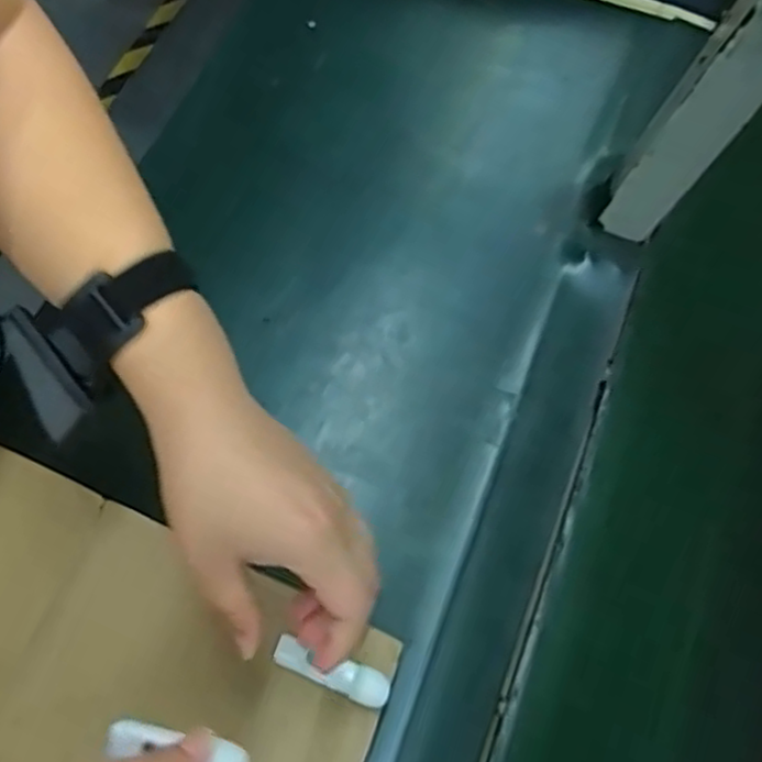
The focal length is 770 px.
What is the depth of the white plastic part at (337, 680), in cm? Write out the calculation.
Edge pixels: (274, 651), (389, 696)
Actual size ≈ 6.9 cm
Size in pixels = √((389 − 274)² + (696 − 651)²) = 123 px
Depth = focal length × actual size ÷ size in pixels = 770 × 6.9 ÷ 123 = 43.2 cm
